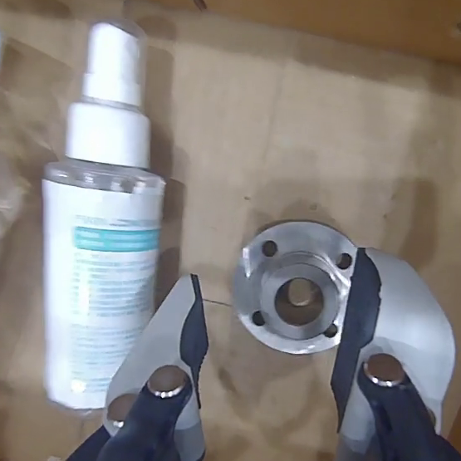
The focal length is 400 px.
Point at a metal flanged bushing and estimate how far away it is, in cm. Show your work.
Pixel: (292, 273)
Opposite edges: (279, 349), (303, 221)
Apparent span = sqrt((303 - 279)**2 + (349 - 221)**2) = 130 px
Physical span ~ 5.4 cm
Depth = focal length * physical span / apparent span = 400 * 5.4 / 130 = 16.6 cm
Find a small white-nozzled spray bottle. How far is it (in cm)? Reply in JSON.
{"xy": [100, 194], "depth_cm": 13.0}
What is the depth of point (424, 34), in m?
0.12
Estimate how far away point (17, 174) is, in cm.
16.1
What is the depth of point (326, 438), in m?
0.18
